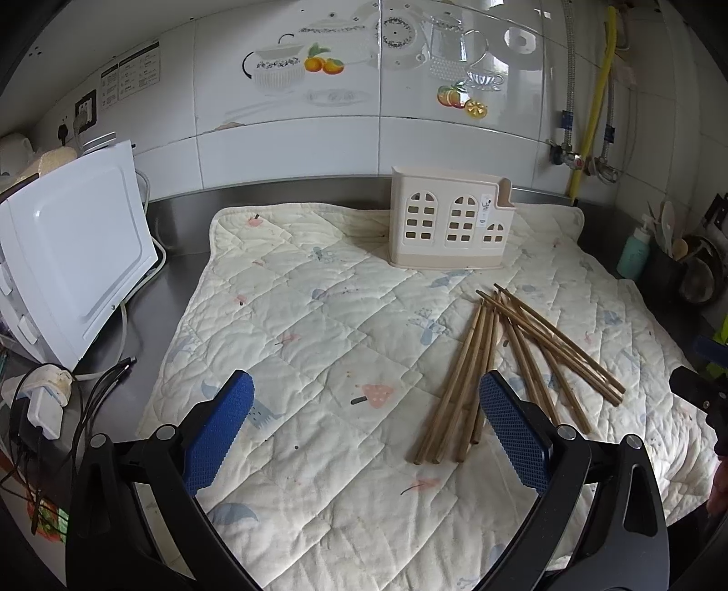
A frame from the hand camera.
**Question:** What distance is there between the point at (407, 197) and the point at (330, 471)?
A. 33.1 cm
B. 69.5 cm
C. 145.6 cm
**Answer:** A

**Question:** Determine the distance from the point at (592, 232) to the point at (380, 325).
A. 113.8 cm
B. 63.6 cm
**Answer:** B

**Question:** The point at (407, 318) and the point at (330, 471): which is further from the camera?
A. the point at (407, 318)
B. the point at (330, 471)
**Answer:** A

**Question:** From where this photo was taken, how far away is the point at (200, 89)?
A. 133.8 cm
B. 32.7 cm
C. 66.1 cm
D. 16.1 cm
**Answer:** B

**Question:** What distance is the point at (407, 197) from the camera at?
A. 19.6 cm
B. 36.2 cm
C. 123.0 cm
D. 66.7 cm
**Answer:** B

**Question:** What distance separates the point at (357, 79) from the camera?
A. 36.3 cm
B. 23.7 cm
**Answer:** A

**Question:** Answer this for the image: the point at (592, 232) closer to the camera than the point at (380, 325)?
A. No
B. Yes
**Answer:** A

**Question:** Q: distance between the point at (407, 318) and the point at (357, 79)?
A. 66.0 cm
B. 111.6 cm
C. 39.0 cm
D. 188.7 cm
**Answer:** C

